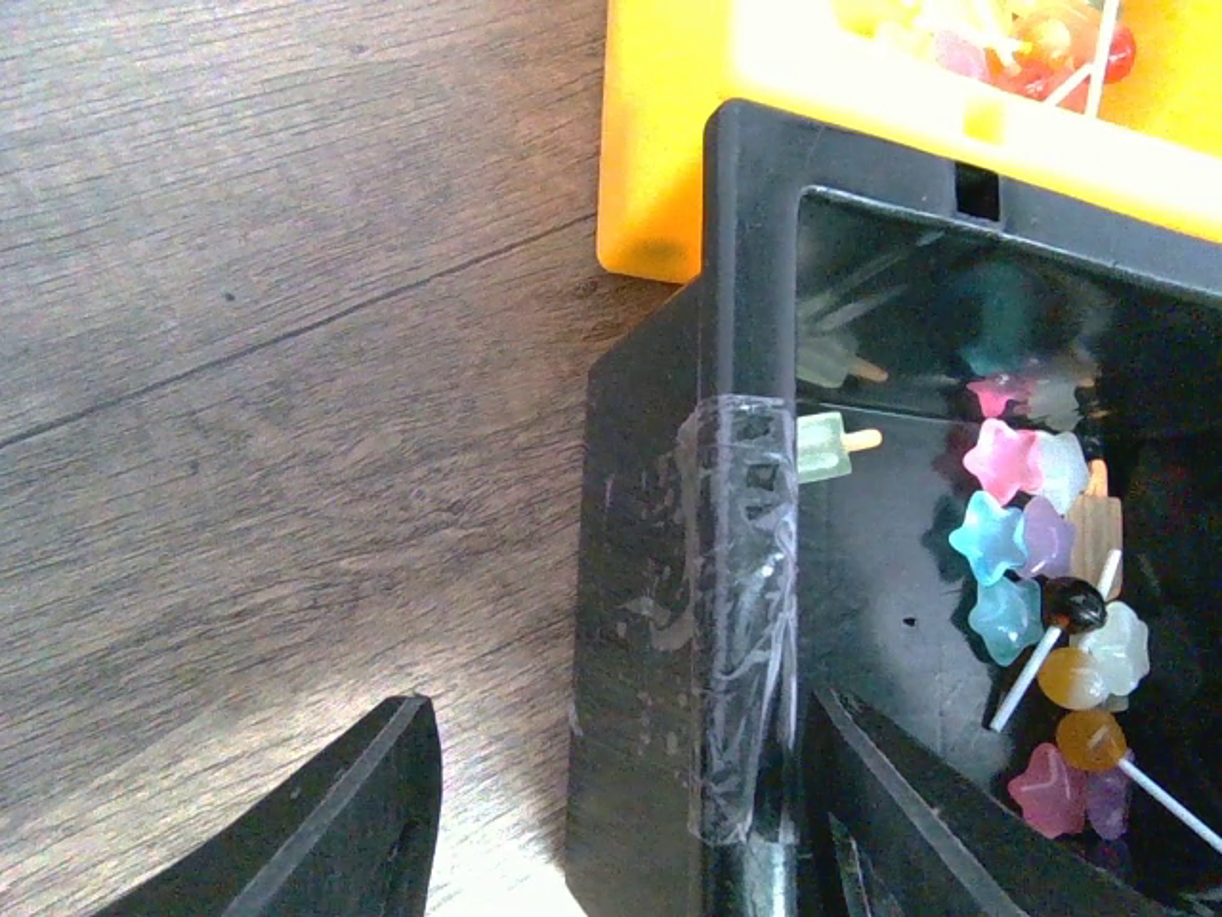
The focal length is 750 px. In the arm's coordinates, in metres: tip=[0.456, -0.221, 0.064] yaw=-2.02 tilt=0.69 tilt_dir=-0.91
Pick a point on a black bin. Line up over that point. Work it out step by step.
Black bin: at (739, 591)
Going straight down, the gripper lands at: (623, 737)
Error right in the picture ≈ 0.002 m
Error up in the picture ≈ 0.019 m
Picture right, in the arm's axes = (cos(yaw), sin(yaw)) = (cos(-2.02), sin(-2.02)) = (-0.434, -0.901)
Picture up, in the arm's axes = (-sin(yaw), cos(yaw)) = (0.901, -0.434)
Move = error right × picture right + error up × picture up = 0.002 × (-0.434, -0.901) + 0.019 × (0.901, -0.434) = (0.016, -0.010) m
New position = tip + move = (0.456, -0.221) + (0.016, -0.010) = (0.472, -0.231) m
Length of the move = √(0.016² + (-0.010)²) = 0.019 m
Already lined up (within 0.02 m)? 0.019 < 0.02, so yes
